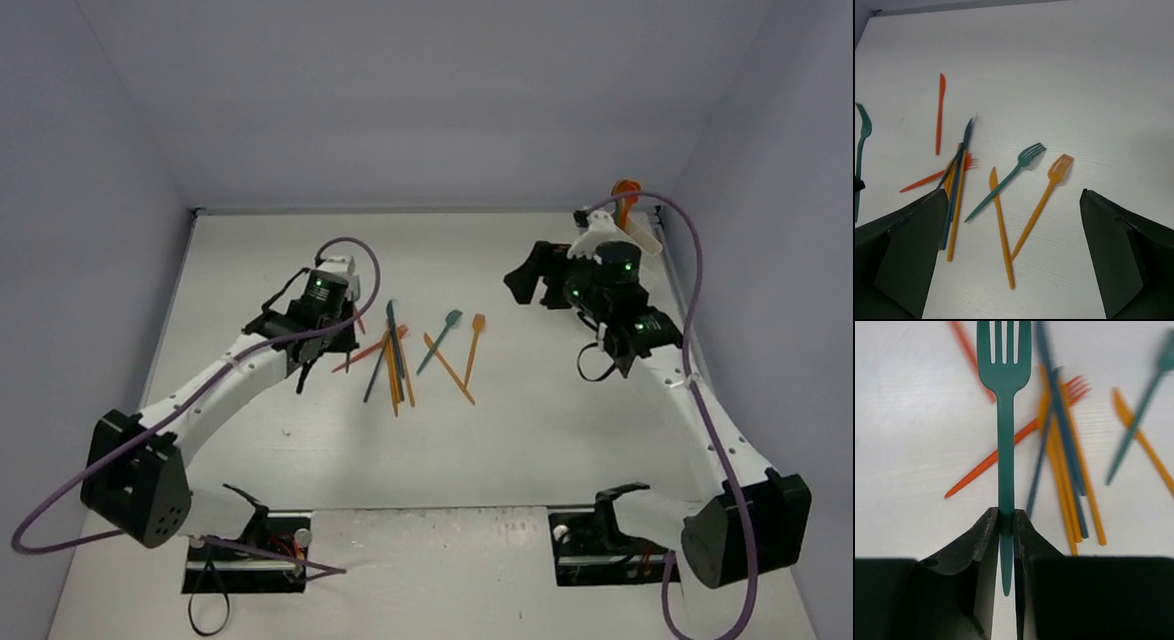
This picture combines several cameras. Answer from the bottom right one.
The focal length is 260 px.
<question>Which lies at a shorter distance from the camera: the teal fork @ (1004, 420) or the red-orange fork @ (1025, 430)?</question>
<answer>The teal fork.</answer>
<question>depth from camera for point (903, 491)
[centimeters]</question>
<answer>25.5 centimeters.</answer>
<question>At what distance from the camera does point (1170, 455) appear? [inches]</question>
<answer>11.3 inches.</answer>
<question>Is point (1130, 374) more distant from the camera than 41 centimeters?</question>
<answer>No.</answer>
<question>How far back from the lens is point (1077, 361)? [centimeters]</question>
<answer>26.1 centimeters.</answer>
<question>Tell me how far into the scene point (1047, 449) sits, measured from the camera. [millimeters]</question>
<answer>262 millimeters.</answer>
